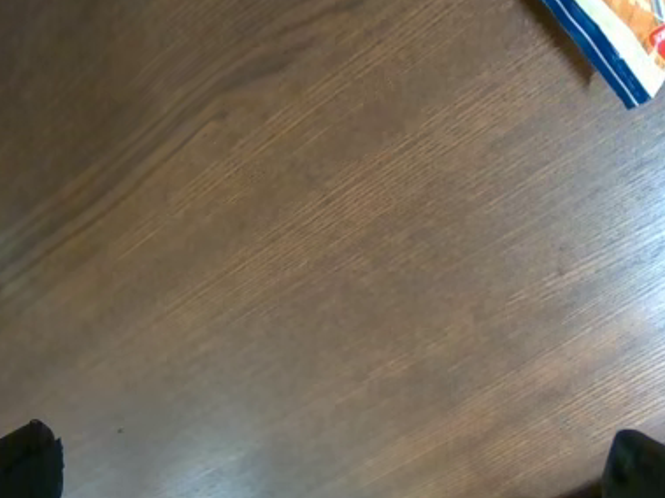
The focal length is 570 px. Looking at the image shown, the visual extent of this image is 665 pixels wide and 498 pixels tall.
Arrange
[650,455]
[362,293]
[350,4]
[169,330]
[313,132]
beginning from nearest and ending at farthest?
[650,455] < [350,4] < [313,132] < [362,293] < [169,330]

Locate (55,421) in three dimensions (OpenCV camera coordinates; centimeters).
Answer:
(-19.6, 12.2, 40.0)

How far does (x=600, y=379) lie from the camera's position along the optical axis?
0.332 metres

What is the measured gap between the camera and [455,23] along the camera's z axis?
0.288 meters

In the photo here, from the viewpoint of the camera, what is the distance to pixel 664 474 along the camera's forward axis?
0.079 meters

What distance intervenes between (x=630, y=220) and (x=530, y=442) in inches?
5.81

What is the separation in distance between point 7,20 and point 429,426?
34.7 centimetres

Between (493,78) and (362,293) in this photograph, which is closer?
(493,78)

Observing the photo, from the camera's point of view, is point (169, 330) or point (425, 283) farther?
point (169, 330)

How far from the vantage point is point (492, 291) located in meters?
0.326

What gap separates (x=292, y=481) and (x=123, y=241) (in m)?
0.194

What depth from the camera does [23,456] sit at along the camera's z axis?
0.084 metres

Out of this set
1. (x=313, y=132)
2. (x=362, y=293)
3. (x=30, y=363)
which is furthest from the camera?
(x=30, y=363)

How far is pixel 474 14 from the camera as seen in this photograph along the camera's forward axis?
0.285 meters

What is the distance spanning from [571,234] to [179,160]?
224 millimetres

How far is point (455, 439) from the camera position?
35.7cm

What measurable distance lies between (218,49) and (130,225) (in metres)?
0.118

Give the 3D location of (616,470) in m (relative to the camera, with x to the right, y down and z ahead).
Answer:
(0.046, 0.036, 0.092)

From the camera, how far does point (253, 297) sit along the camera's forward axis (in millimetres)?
349

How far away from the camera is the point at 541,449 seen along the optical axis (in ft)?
1.149

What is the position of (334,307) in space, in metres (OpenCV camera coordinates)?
(0.001, 0.035, 0.343)

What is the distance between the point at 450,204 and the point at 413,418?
0.138 m

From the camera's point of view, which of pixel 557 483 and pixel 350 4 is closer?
pixel 350 4
